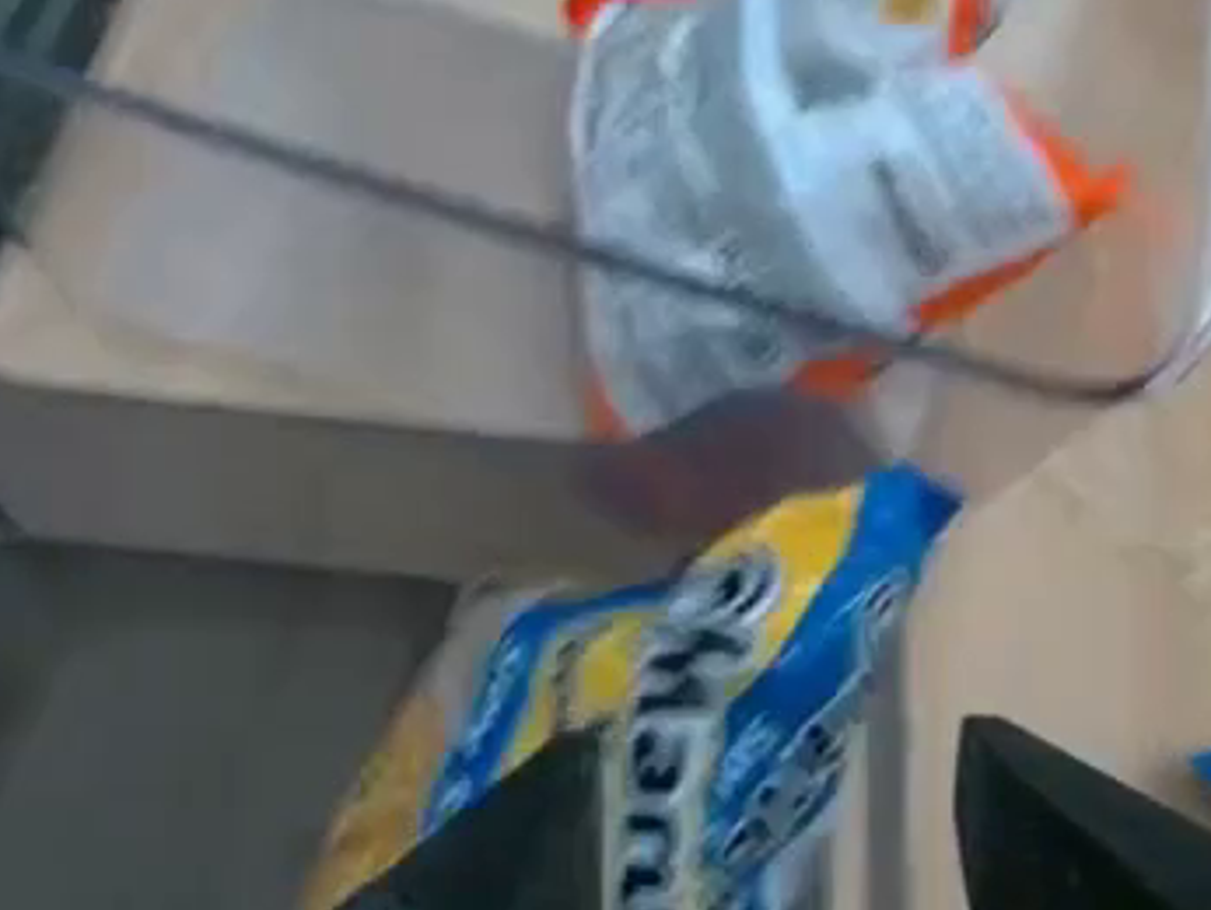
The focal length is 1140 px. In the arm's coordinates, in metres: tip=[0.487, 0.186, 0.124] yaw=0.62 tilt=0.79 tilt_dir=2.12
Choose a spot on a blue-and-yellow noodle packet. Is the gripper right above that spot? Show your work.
Blue-and-yellow noodle packet: pixel (687, 827)
Where the gripper would land: (728, 854)
Offset right in the picture ≈ -0.005 m
Offset up in the picture ≈ 0.001 m
Picture right, in the arm's axes = (cos(yaw), sin(yaw)) = (cos(0.62), sin(0.62)) = (0.814, 0.581)
Picture up, in the arm's axes = (-sin(yaw), cos(yaw)) = (-0.581, 0.814)
Move = offset right · picture right + offset up · picture up = -0.005 · (0.814, 0.581) + 0.001 · (-0.581, 0.814) = (-0.005, -0.002) m
Target = tip + move = (0.487, 0.186) + (-0.005, -0.002) = (0.482, 0.184) m
Length of the move = √((-0.005)² + (-0.002)²) = 0.005 m
Lined up (within 0.02 m)? 0.005 < 0.02, so yes
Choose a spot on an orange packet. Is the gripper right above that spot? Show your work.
Orange packet: pixel (813, 127)
Where the gripper would land: (728, 854)
Offset right in the picture ≈ 0.022 m
Offset up in the picture ≈ 0.141 m
Picture right, in the arm's axes = (cos(yaw), sin(yaw)) = (cos(0.62), sin(0.62)) = (0.814, 0.581)
Picture up, in the arm's axes = (-sin(yaw), cos(yaw)) = (-0.581, 0.814)
Move = offset right · picture right + offset up · picture up = 0.022 · (0.814, 0.581) + 0.141 · (-0.581, 0.814) = (-0.064, 0.128) m
Target = tip + move = (0.487, 0.186) + (-0.064, 0.128) = (0.423, 0.314) m
Length of the move = √((-0.064)² + 0.128²) = 0.143 m
Lined up (within 0.02 m)? 0.143 ≥ 0.02, so no
